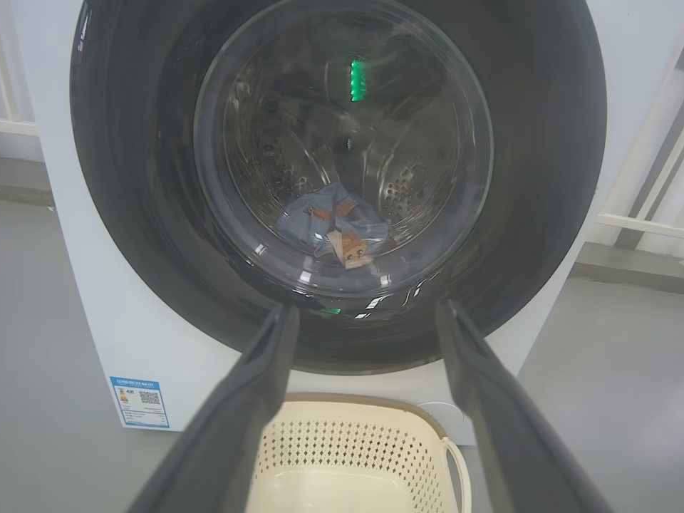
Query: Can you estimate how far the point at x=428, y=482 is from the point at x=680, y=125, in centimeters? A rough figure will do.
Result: 162
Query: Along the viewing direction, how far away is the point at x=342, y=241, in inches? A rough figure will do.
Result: 18
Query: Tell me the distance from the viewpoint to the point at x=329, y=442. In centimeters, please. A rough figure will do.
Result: 53
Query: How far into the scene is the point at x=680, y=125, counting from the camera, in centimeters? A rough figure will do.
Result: 119
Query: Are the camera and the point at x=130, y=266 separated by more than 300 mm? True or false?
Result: true
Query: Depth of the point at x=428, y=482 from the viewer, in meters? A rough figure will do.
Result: 0.47
